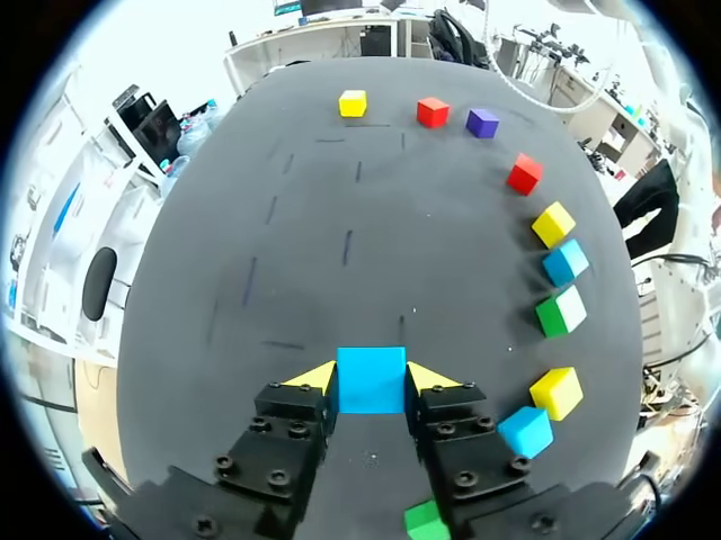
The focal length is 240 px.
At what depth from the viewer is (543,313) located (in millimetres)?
156

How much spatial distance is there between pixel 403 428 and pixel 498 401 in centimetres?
7.4

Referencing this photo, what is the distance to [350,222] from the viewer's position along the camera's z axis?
20.5 cm

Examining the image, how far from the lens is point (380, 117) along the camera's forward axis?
269 millimetres

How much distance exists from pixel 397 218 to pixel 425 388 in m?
0.155

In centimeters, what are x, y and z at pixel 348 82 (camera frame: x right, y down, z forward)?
(-4.1, -35.2, 32.7)

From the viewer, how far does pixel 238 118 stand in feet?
1.016

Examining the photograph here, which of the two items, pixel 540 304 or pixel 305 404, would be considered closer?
pixel 305 404

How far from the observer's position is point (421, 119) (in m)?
0.256

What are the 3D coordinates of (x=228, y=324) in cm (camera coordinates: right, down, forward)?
(-12.3, 4.3, 17.4)

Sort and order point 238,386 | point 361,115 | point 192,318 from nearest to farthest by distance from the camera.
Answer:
1. point 238,386
2. point 192,318
3. point 361,115

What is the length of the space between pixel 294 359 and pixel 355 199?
5.90 inches

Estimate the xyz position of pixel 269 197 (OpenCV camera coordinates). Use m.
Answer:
(-0.106, -0.082, 0.223)

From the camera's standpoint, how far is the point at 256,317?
6.94 inches

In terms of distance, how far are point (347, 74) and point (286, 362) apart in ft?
1.642

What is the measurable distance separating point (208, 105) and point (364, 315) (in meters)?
1.893

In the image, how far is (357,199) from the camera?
0.215 m

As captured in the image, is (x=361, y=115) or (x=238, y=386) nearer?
(x=238, y=386)

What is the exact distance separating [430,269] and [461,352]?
6.9 centimetres

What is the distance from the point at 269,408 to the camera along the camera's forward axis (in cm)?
6.6

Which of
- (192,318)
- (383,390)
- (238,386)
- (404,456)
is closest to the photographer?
(383,390)

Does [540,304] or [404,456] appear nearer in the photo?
[404,456]

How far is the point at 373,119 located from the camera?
268mm
